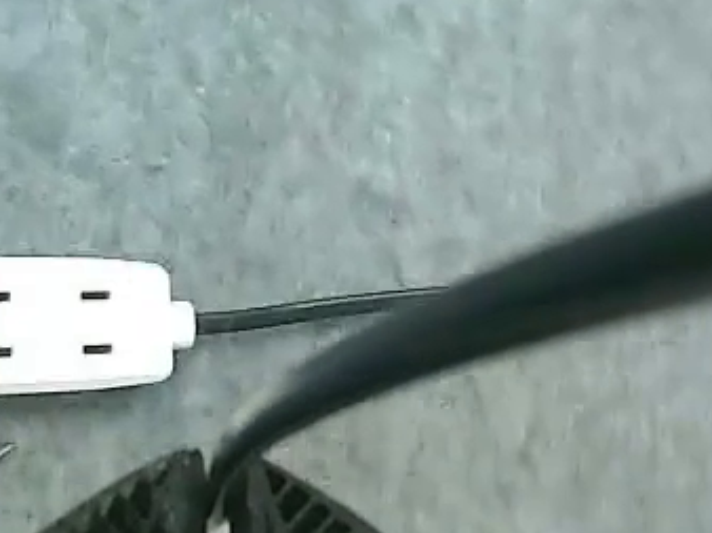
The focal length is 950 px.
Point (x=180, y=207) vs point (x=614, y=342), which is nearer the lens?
point (x=180, y=207)
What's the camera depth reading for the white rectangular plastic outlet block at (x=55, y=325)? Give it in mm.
205
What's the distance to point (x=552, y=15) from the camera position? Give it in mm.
315
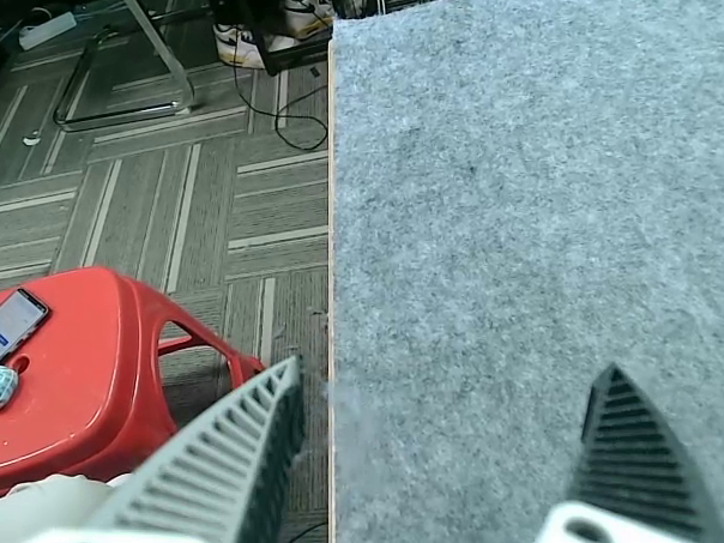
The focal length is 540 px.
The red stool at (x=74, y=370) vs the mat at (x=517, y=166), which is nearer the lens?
mat
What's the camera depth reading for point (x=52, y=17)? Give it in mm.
2206
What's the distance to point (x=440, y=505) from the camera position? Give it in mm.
207
